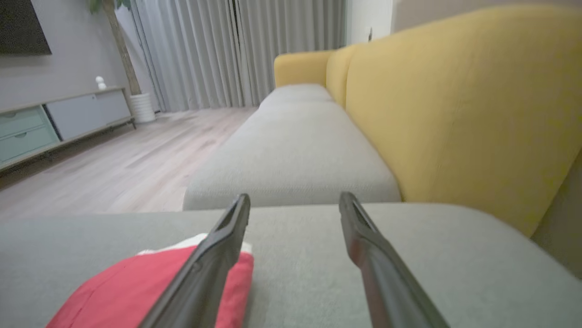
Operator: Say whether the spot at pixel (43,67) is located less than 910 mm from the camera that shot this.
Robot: no
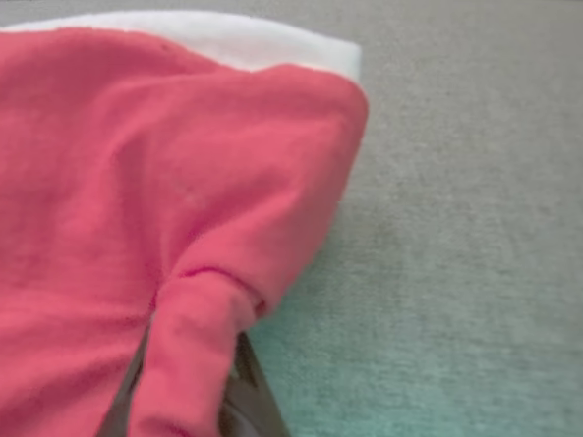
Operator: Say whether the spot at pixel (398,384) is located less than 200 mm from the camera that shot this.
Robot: yes
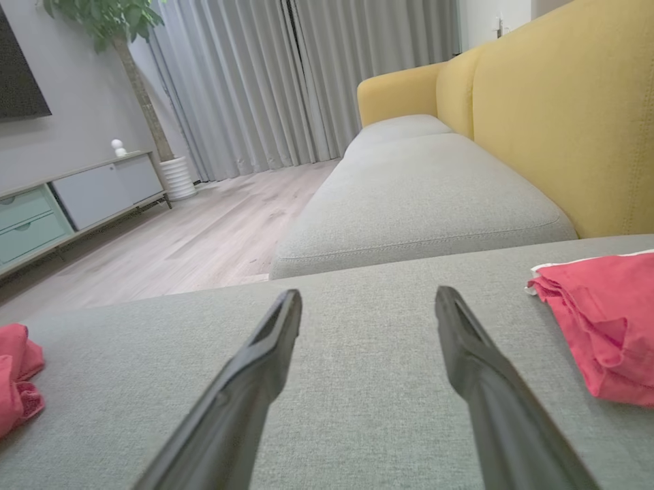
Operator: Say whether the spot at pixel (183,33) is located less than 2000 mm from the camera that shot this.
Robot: no
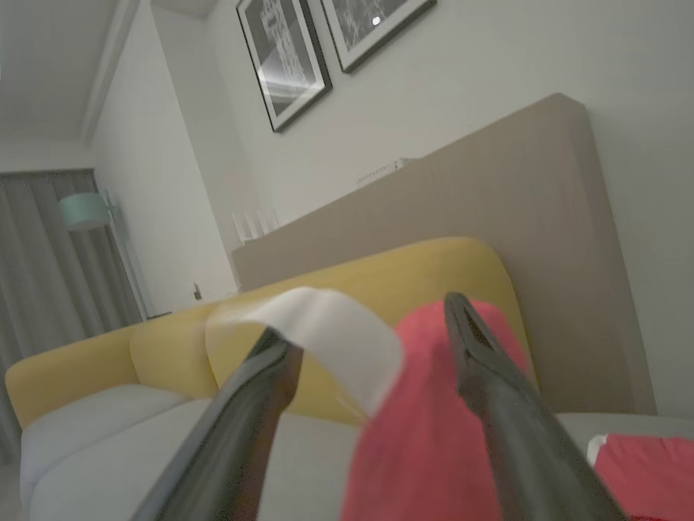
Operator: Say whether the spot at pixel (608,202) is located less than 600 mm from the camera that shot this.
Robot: no
